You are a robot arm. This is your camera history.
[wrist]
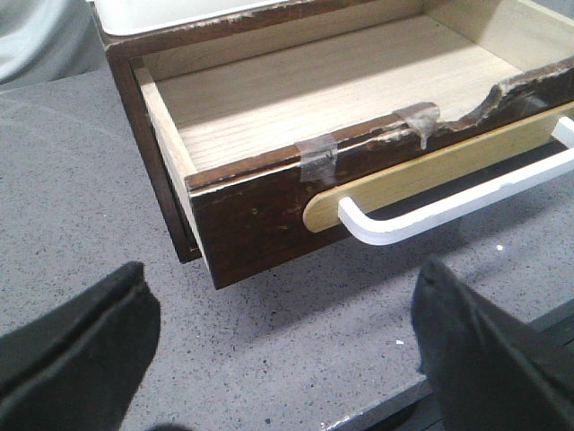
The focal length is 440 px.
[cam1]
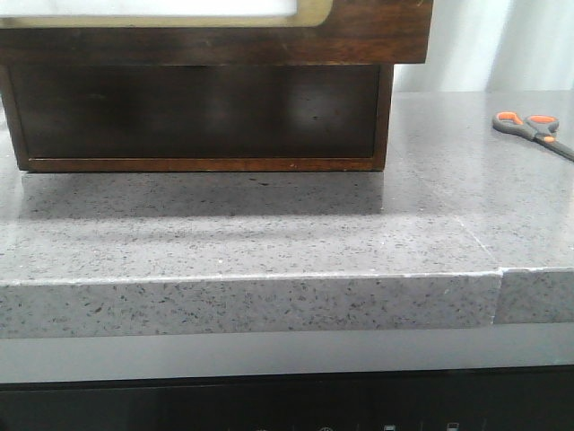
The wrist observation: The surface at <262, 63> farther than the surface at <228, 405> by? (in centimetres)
About 9.7 centimeters
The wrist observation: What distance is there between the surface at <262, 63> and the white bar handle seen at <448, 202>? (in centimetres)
About 24.5 centimeters
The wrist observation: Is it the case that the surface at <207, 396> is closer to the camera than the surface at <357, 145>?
Nope
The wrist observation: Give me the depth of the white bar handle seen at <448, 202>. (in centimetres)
About 22.9 centimeters
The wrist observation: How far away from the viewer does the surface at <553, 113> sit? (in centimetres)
About 26.0 centimeters
